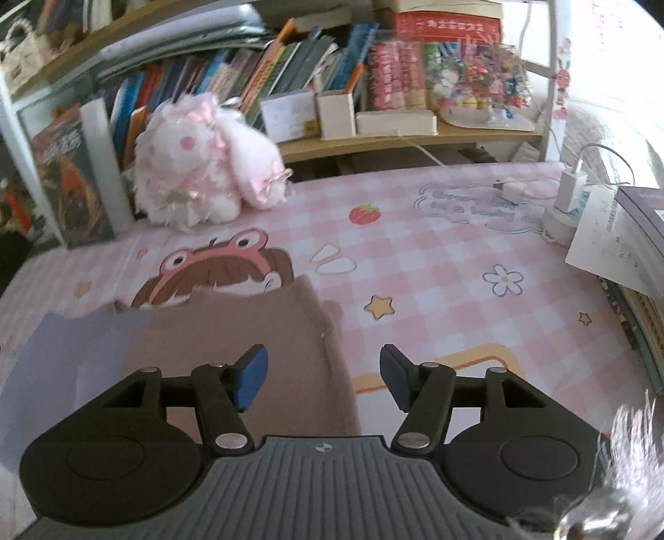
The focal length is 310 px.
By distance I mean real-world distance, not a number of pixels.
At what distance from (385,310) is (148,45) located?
0.441 m

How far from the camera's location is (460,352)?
0.218 meters

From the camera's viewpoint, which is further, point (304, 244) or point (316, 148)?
point (316, 148)

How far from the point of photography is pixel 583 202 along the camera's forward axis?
255 mm

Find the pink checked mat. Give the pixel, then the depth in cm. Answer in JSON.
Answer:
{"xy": [435, 258], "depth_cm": 29.2}

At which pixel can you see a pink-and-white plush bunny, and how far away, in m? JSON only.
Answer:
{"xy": [207, 166], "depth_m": 0.337}

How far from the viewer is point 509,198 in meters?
0.340

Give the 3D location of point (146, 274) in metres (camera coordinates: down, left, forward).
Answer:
(-0.003, 0.219, 0.342)

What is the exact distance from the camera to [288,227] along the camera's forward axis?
0.362 metres

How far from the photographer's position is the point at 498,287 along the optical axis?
254 mm

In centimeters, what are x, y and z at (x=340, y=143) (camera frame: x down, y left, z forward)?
(-19.9, -2.8, 43.3)

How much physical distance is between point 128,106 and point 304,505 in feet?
1.912

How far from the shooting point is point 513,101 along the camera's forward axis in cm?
39.4

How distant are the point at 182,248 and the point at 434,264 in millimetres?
301

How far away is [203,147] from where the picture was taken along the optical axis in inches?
12.72

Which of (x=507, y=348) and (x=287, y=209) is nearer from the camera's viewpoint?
(x=507, y=348)

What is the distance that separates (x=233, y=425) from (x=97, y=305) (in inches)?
14.49

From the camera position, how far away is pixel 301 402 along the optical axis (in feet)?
0.647

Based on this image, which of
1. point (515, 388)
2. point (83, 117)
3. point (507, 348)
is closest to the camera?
point (515, 388)
